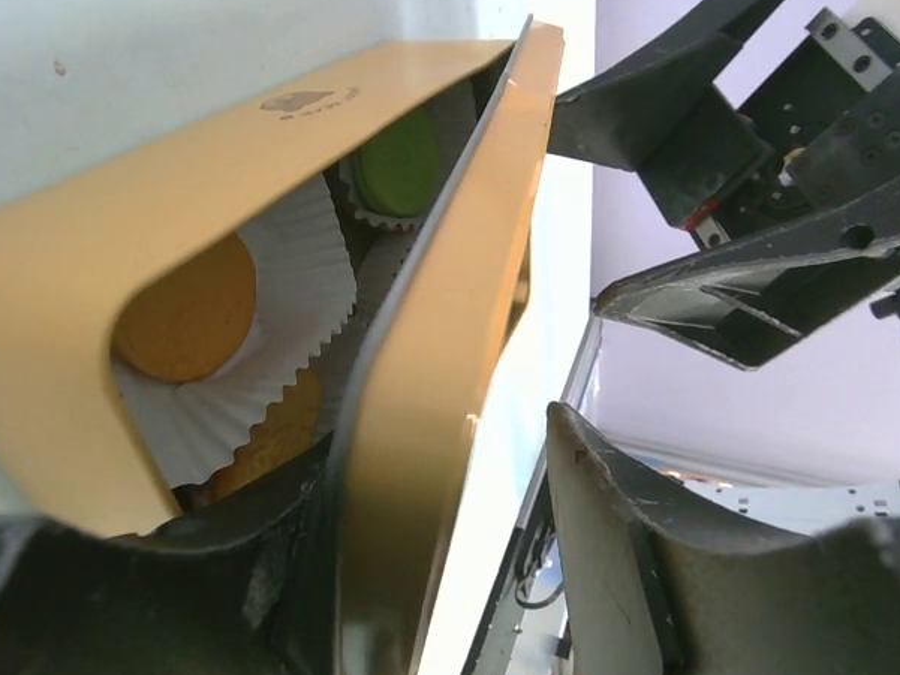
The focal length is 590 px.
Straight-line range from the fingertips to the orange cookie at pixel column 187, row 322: 6.8 centimetres.
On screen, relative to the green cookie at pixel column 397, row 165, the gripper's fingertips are lower.
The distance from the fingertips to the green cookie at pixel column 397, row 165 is 10.5 centimetres.
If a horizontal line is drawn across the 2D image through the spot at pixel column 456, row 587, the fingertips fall above it.
